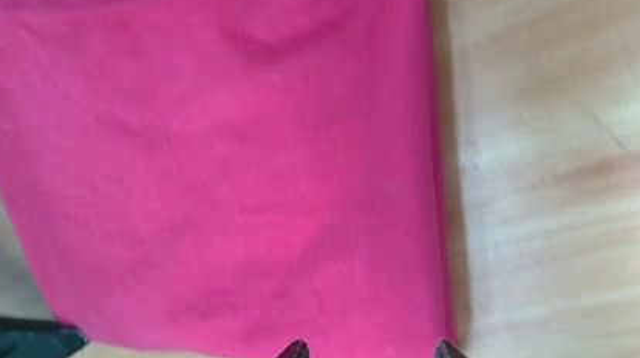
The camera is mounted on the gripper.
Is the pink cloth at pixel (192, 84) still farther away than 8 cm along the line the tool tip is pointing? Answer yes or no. yes
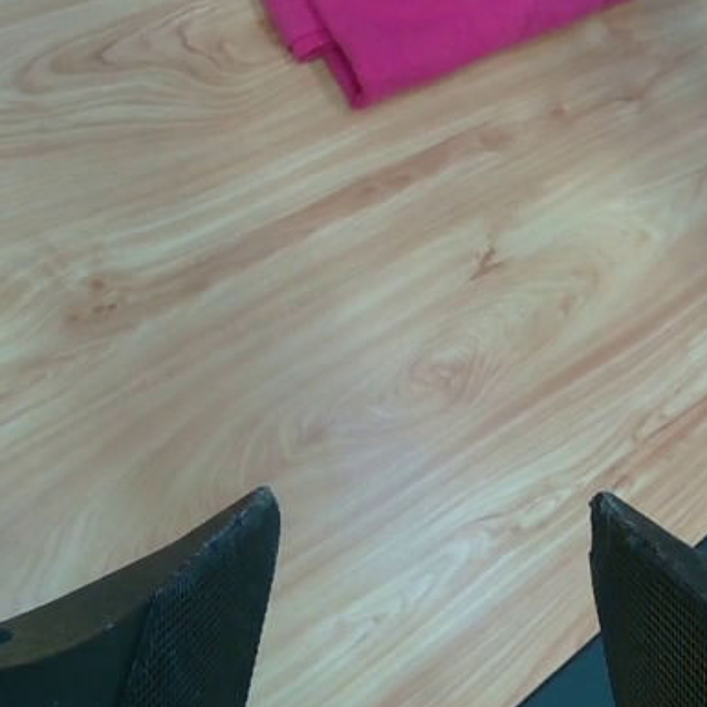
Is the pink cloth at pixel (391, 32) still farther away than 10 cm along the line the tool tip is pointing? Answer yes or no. yes
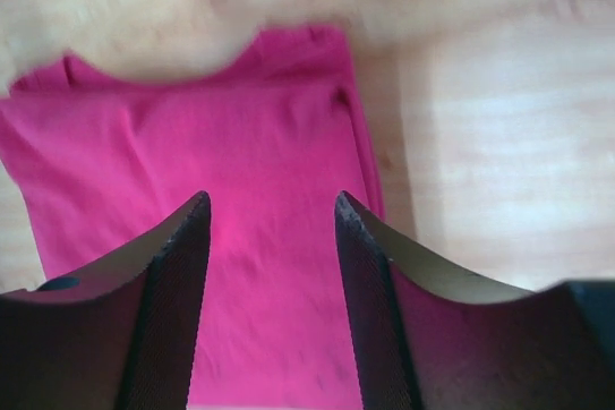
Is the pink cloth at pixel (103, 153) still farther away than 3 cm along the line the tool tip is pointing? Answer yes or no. yes
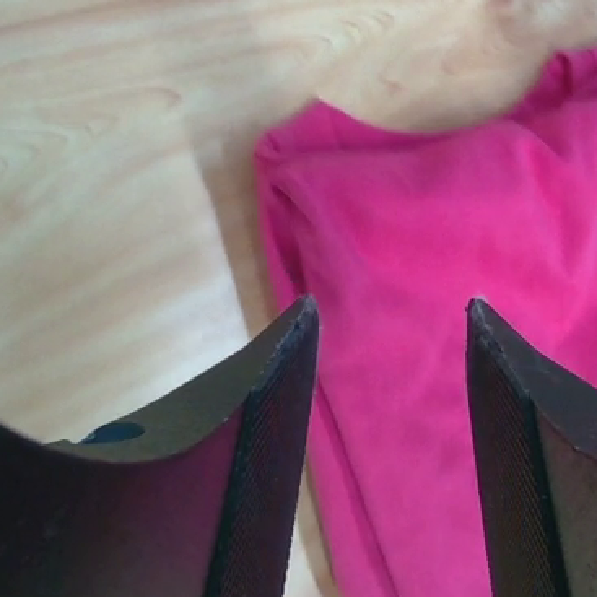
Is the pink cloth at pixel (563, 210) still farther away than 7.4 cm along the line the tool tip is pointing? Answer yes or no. yes
